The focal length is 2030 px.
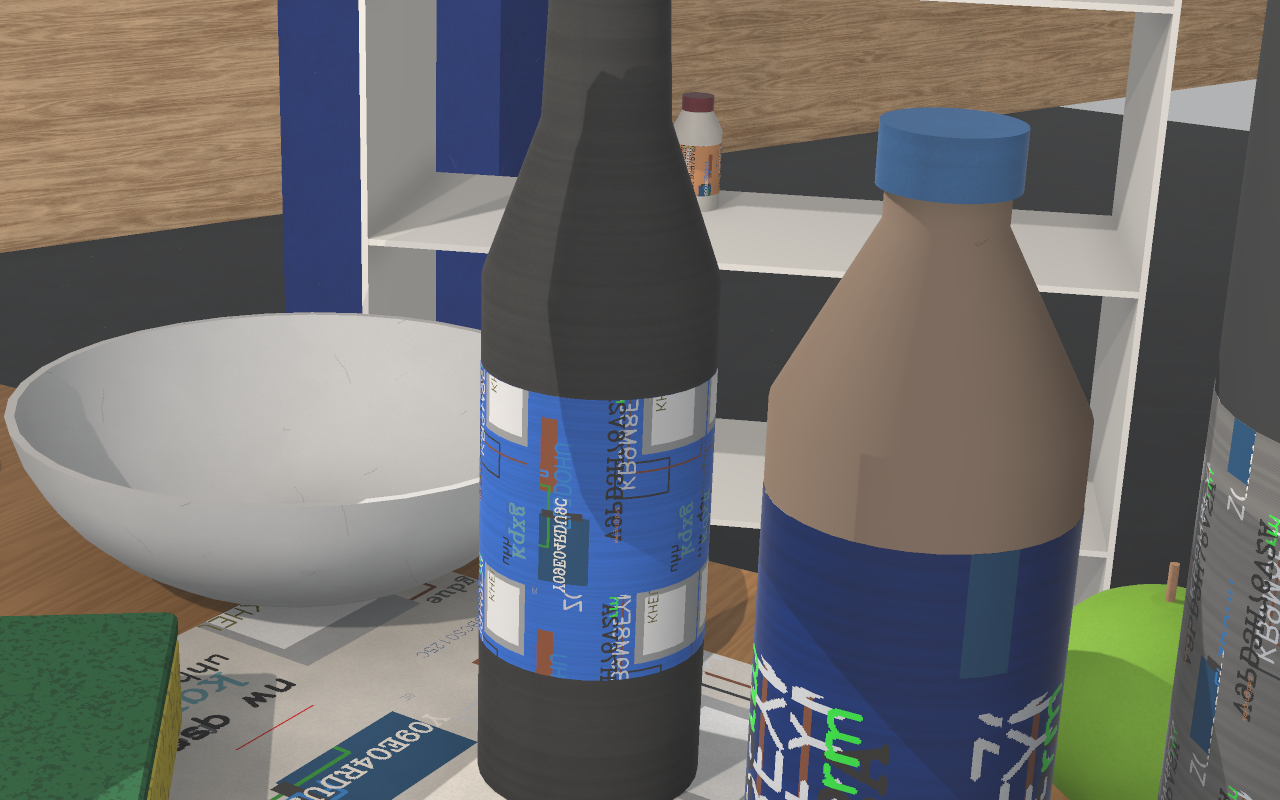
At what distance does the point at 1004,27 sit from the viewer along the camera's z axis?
185.56 inches

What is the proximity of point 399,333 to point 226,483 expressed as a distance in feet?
0.274

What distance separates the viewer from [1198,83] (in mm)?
5217

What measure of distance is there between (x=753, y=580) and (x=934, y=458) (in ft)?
0.917

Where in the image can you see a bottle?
(922, 499)

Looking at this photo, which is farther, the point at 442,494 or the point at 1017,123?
the point at 442,494

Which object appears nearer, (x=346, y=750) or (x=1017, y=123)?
(x=1017, y=123)

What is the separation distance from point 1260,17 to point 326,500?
5.012m

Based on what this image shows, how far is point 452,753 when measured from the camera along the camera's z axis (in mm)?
554

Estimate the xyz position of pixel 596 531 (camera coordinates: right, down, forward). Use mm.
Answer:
(-11, 32, 497)

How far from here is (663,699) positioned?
520 mm

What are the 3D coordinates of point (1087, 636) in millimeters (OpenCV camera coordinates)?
(113, 60, 513)

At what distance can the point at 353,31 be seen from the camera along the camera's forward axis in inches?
106.02

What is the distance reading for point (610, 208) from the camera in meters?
0.478

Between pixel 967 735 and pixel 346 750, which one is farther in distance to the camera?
pixel 346 750

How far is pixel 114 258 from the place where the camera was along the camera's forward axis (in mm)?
3374

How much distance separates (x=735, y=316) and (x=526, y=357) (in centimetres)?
270.6

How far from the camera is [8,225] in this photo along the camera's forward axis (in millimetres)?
3377
